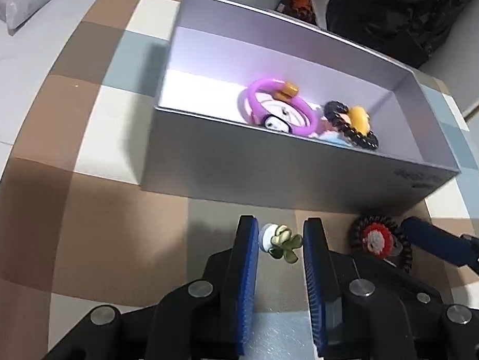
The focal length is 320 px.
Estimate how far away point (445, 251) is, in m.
0.185
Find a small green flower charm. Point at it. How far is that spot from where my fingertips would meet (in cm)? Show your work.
Where the fingertips would meet: at (277, 233), depth: about 13.1 cm
Small green flower charm: at (282, 245), depth: about 12.4 cm
Ahead = object depth - fingertip depth = 12.4 - 13.1 = -0.7 cm
Right of the fingertips: about 0.2 cm
Down from the fingertips: about 0.3 cm
Straight-line distance = sqrt(ahead^2 + right^2 + down^2) = sqrt((-0.7)^2 + 0.2^2 + 0.3^2) = 0.8 cm
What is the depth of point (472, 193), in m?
0.287
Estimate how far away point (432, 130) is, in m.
0.206
